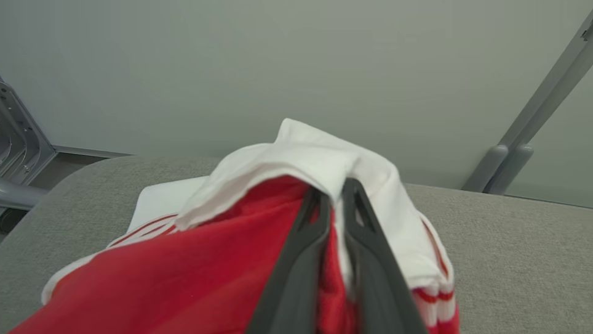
[request] Which is nearer to the camera, would you say: point 101,138 or point 449,204?
[reply] point 449,204
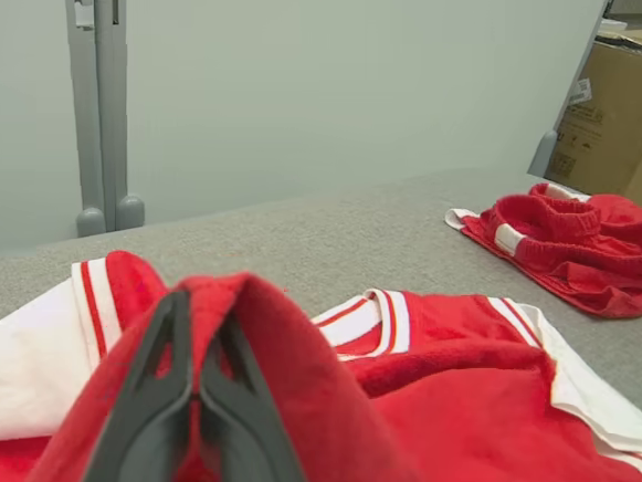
[request] Which is nearer to the camera, would you say: point 551,132 or the shirt at pixel 465,456?
[reply] shirt at pixel 465,456
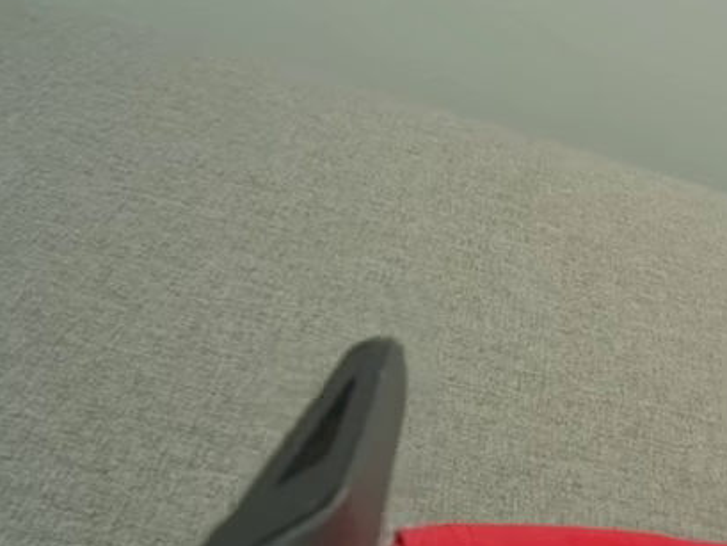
[request] Which is nearer to the camera, would you say: point 159,11 or point 118,342?
[reply] point 118,342
